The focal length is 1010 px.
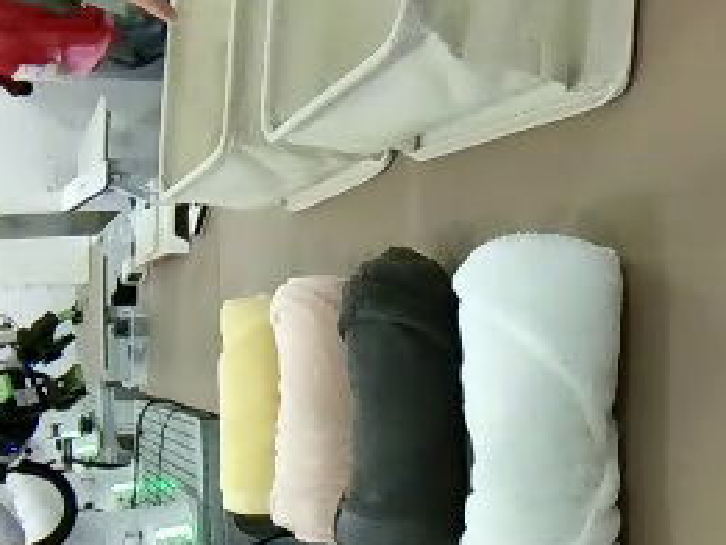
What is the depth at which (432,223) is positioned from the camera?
28.45 inches

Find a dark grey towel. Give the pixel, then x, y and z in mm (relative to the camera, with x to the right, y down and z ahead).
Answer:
(396, 407), at (20, 85, 633)

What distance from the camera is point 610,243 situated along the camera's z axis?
519 millimetres

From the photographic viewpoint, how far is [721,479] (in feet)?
1.397

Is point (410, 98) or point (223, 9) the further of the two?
point (223, 9)

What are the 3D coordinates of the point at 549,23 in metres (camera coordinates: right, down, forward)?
(0.091, -0.128, 0.497)

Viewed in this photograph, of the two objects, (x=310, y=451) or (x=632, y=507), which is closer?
(x=632, y=507)

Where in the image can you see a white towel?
(546, 437)

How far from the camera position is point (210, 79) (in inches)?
39.77

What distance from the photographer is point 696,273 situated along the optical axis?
450 millimetres

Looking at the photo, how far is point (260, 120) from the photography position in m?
0.741

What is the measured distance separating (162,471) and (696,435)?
2391 mm

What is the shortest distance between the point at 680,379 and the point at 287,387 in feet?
1.363

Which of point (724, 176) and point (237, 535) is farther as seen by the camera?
point (237, 535)

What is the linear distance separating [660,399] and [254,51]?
1.401 feet

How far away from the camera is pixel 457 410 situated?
634 mm

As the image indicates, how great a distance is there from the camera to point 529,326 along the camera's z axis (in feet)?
1.547

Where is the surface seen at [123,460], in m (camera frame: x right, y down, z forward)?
(-0.860, 0.643, 3.467)

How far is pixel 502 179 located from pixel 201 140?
1.508 ft
